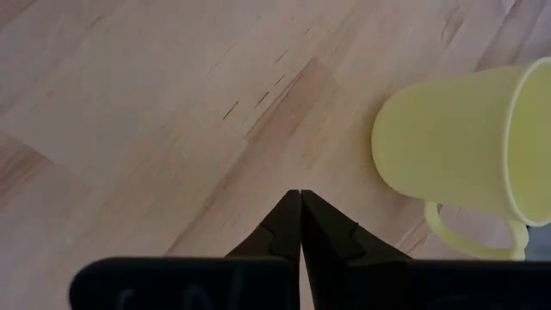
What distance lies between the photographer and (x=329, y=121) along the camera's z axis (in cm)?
19.1

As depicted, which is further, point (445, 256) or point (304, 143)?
point (445, 256)

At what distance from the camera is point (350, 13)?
0.195 metres

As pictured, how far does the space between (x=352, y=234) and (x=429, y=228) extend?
221 mm

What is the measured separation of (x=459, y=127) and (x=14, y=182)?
21.1 cm

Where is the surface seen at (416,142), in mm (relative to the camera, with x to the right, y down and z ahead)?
(85, -9, 170)

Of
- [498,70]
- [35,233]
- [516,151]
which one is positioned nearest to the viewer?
[35,233]

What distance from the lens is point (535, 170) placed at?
0.176 meters

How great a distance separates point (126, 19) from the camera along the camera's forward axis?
0.132m

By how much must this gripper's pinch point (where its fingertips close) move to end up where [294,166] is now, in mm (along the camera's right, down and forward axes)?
(1, -13, 71)

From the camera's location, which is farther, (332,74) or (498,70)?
(332,74)

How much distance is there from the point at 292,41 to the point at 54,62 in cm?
12.3

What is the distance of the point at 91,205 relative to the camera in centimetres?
13.0

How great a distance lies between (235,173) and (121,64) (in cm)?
8.0

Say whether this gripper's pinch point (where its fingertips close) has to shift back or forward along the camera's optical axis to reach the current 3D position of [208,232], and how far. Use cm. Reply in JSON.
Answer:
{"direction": "forward", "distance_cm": 4.7}

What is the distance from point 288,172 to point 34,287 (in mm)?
136

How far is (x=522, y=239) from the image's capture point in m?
0.161

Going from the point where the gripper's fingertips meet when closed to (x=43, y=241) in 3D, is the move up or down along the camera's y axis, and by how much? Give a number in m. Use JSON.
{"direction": "down", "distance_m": 0.018}

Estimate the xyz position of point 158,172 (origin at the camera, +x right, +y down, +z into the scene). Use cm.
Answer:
(-6.1, 0.8, 14.3)

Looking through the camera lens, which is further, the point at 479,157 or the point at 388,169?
the point at 388,169

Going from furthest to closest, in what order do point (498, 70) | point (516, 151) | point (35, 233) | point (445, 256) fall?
point (445, 256), point (516, 151), point (498, 70), point (35, 233)

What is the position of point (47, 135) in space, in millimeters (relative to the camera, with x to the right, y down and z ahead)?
(-101, -10, 121)

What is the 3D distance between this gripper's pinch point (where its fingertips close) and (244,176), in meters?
0.063

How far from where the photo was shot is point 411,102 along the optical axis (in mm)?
180

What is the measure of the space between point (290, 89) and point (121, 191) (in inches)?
4.37

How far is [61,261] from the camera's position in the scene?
12.6 centimetres

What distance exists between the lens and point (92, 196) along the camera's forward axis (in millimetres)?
130
